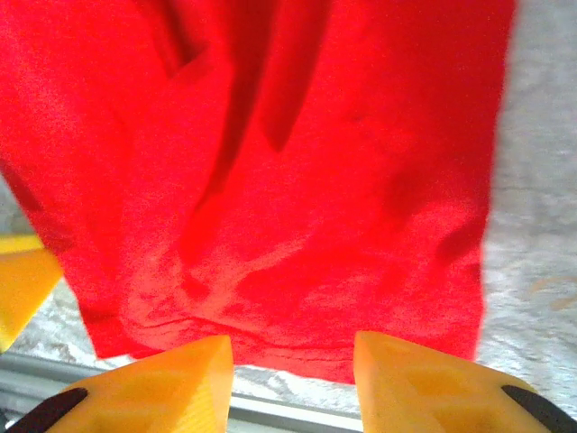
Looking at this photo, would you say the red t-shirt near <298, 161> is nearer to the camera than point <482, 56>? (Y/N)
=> N.
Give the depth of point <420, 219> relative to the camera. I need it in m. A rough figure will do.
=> That's 0.11m.
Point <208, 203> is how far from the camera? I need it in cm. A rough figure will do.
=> Estimated at 13cm.
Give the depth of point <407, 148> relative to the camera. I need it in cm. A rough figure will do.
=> It's 11cm away.
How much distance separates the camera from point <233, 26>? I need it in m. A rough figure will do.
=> 0.11m from the camera.
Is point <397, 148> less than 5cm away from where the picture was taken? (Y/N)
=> N.
